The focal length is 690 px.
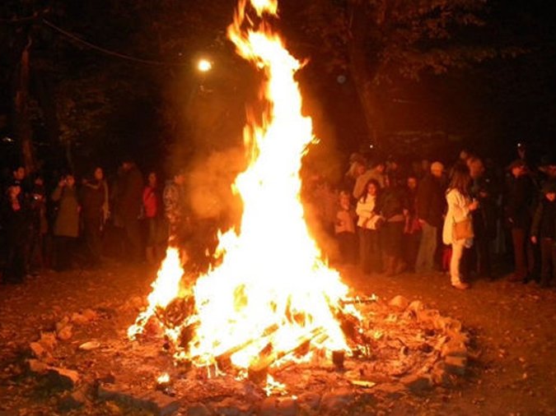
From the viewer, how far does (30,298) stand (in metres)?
11.7

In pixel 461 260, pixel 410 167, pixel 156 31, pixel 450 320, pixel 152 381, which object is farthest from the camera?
pixel 156 31

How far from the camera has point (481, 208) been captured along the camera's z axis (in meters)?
12.5

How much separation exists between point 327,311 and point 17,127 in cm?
1041

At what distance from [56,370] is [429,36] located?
43.5ft

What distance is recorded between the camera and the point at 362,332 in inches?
343

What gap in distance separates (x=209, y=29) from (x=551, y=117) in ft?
33.9

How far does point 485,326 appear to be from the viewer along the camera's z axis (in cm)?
969

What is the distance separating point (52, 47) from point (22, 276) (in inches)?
367

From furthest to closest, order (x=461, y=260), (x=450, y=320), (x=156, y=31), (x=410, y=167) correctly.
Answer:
(x=156, y=31) > (x=410, y=167) > (x=461, y=260) > (x=450, y=320)

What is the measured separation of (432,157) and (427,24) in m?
4.56

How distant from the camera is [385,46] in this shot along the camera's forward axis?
16908mm

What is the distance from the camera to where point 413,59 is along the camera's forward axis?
1685 cm

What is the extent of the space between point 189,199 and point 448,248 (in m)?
5.28

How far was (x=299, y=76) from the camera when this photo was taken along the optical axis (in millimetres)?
20348

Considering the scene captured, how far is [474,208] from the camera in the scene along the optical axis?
11.9m

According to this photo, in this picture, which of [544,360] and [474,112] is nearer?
[544,360]

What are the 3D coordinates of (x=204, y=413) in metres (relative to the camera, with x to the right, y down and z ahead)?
(-0.69, 1.93, 6.46)

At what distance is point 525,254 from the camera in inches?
500

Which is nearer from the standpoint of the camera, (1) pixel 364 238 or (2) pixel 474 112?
(1) pixel 364 238

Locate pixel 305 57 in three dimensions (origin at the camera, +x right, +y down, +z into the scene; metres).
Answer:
(0.75, -4.20, 19.16)

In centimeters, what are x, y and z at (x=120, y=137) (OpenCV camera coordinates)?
(-529, -237, 2315)

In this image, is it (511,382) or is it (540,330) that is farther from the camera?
(540,330)
